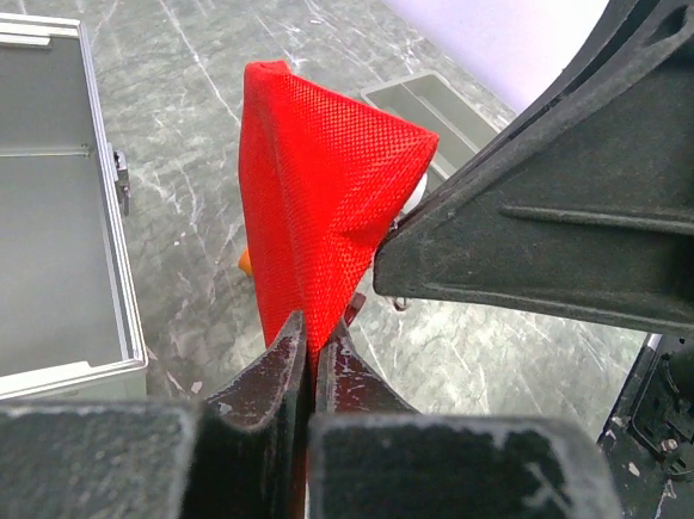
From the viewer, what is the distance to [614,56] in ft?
0.341

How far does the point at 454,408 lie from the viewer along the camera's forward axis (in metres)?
0.376

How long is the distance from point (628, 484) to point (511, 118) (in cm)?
48.6

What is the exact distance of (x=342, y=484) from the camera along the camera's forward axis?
3.1 cm

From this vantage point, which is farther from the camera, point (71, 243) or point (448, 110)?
point (448, 110)

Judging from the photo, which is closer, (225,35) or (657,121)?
(657,121)

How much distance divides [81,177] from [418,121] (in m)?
0.379

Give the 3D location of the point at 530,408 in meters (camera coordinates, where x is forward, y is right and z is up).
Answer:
(0.401, 0.159, -0.129)

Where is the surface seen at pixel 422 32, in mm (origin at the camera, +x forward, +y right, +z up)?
(729, 116, 351)

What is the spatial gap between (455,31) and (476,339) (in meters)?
0.549

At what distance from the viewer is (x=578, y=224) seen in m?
0.109

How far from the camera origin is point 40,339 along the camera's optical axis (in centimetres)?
29.9

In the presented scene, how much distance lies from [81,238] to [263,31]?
0.373 meters

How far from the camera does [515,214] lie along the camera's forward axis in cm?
10.9

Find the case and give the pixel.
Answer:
[31,243]

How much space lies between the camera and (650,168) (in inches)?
4.04

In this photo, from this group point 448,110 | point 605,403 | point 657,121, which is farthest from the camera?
point 448,110

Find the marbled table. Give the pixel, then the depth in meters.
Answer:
(223, 76), 0.514 meters

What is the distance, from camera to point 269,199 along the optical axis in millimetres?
139
